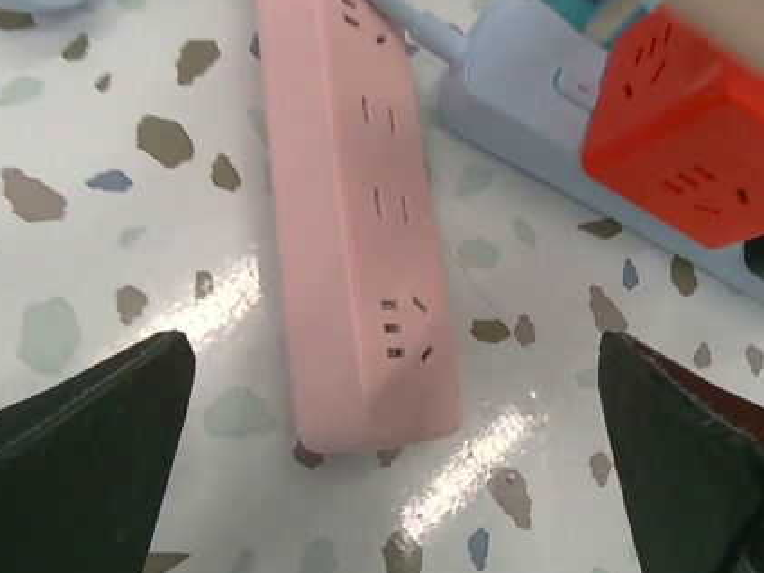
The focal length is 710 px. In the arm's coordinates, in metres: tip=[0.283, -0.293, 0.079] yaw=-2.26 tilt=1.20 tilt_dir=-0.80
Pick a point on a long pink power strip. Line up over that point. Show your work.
Long pink power strip: pixel (366, 292)
Going straight down, the gripper lands at: (363, 365)
Offset right in the image ≈ 0.000 m
Offset up in the image ≈ 0.020 m
Image right, in the arm's axes = (cos(yaw), sin(yaw)) = (cos(-2.26), sin(-2.26)) = (-0.636, -0.772)
Image up, in the arm's axes = (-sin(yaw), cos(yaw)) = (0.772, -0.636)
Move = offset right * image right + offset up * image up = 0.000 * (-0.636, -0.772) + 0.020 * (0.772, -0.636) = (0.015, -0.013) m
New position = tip + move = (0.283, -0.293) + (0.015, -0.013) = (0.298, -0.306) m
Distance to move = sqrt(0.015^2 + (-0.013)^2) = 0.01985 m
Lined up to begin with (within 0.02 m)? 0.01985 < 0.02, so yes
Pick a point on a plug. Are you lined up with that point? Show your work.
Plug: pixel (734, 154)
Going straight down, the gripper lands at: (363, 365)
Offset right in the image ≈ 0.091 m
Offset up in the image ≈ 0.055 m
Image right, in the arm's axes = (cos(yaw), sin(yaw)) = (cos(-2.26), sin(-2.26)) = (-0.636, -0.772)
Image up, in the arm's axes = (-sin(yaw), cos(yaw)) = (0.772, -0.636)
Move = offset right * image right + offset up * image up = 0.091 * (-0.636, -0.772) + 0.055 * (0.772, -0.636) = (-0.015, -0.105) m
New position = tip + move = (0.283, -0.293) + (-0.015, -0.105) = (0.268, -0.398) m
Distance to move = sqrt((-0.015)^2 + (-0.105)^2) = 0.106 m
Lined up (within 0.02 m)? 0.106 >= 0.02, so no
